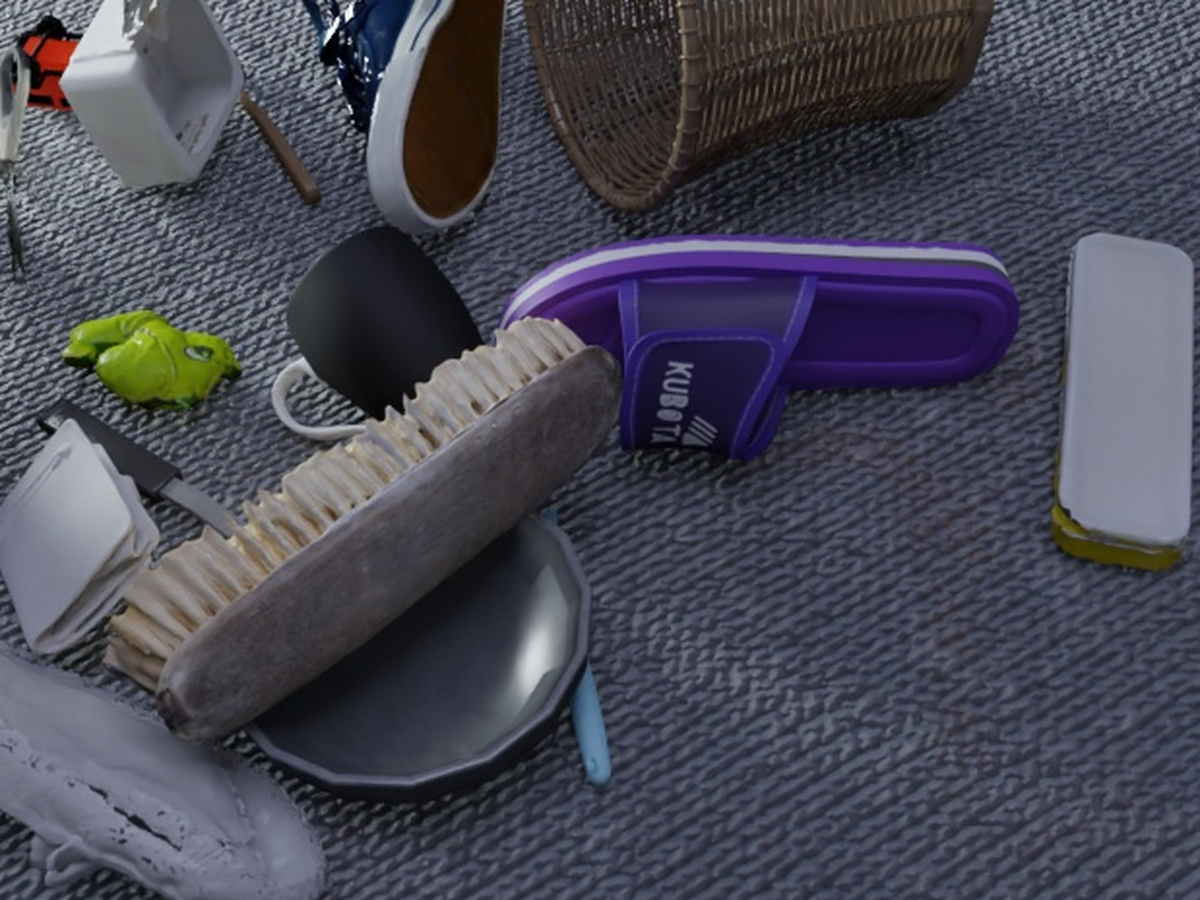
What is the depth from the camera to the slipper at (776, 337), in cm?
90.3
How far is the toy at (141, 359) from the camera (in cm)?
99.1
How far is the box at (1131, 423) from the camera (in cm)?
91.3
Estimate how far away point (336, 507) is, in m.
0.78
